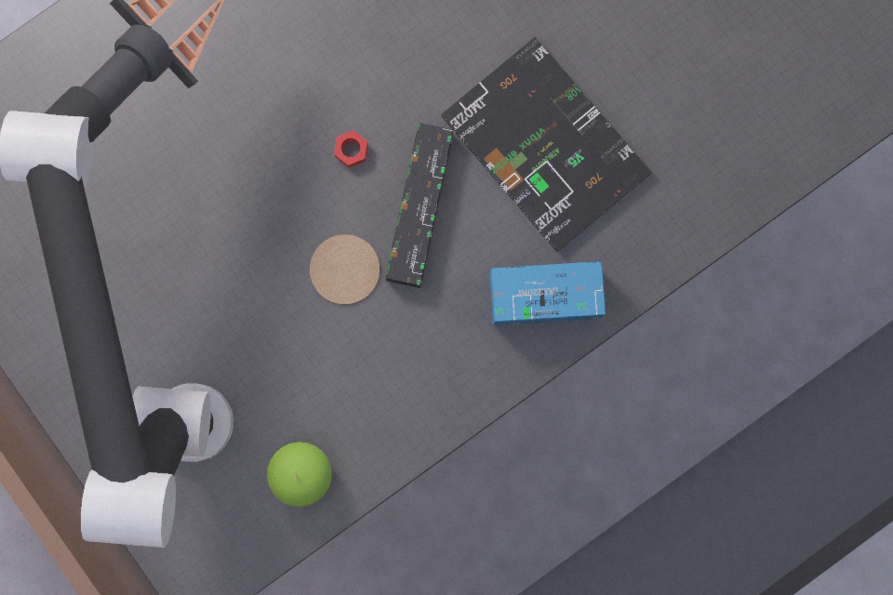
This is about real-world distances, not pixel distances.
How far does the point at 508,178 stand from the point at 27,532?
4.166ft

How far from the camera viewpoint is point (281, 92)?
1914 millimetres

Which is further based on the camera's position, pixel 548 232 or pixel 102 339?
pixel 548 232

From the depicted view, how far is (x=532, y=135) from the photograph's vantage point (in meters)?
1.896

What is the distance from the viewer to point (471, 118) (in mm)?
1897

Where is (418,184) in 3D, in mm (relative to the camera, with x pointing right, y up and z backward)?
(-35, 139, -1869)

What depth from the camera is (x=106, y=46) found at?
6.295 ft

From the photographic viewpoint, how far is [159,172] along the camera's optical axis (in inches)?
75.00

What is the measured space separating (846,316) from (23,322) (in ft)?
4.904

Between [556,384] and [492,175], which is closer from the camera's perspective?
[492,175]

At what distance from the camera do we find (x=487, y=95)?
1.900 m

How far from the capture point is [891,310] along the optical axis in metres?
2.722

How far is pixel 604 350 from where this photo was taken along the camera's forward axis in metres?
2.714

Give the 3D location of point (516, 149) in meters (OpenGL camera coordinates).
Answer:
(0.088, 0.185, -1.894)

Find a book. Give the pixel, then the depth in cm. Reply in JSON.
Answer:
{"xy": [546, 144], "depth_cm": 189.5}

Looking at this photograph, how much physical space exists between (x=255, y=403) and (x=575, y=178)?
48.6 cm

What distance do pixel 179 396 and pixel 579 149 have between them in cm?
58.7

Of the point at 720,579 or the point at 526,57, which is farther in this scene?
the point at 526,57
